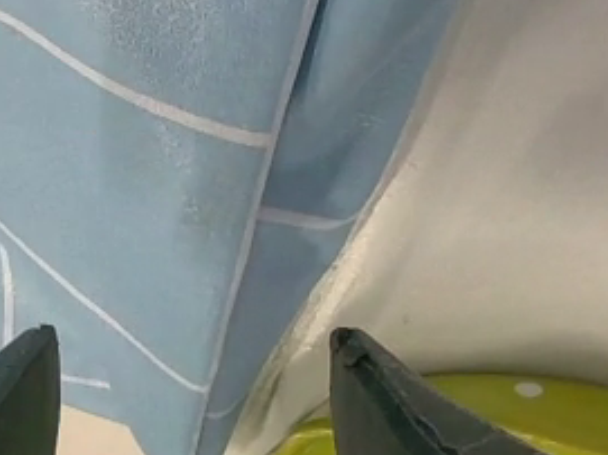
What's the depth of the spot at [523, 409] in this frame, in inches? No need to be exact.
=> ~8 in
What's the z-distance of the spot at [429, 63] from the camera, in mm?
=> ~157 mm
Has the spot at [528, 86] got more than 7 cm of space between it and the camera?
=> Yes
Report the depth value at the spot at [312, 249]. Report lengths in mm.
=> ~194 mm
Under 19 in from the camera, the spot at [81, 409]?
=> Yes
